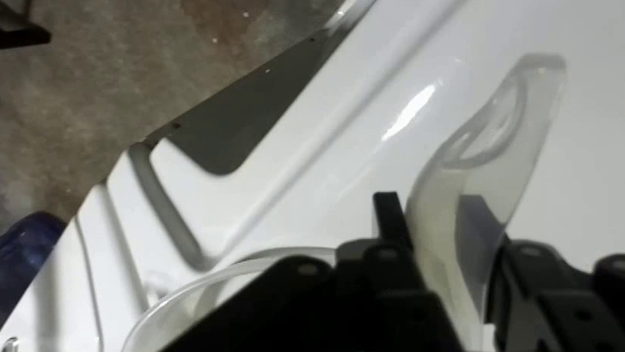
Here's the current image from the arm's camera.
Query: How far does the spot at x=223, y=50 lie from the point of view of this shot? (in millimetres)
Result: I'd say 1470 millimetres.
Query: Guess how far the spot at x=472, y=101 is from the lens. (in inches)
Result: About 9.8 inches.
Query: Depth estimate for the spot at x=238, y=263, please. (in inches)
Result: 14.5 inches or so.
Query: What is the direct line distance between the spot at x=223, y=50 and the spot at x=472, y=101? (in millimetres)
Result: That's roughly 1293 millimetres.
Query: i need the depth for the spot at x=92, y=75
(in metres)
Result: The depth is 1.720 metres.
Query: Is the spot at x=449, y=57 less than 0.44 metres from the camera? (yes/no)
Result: Yes.
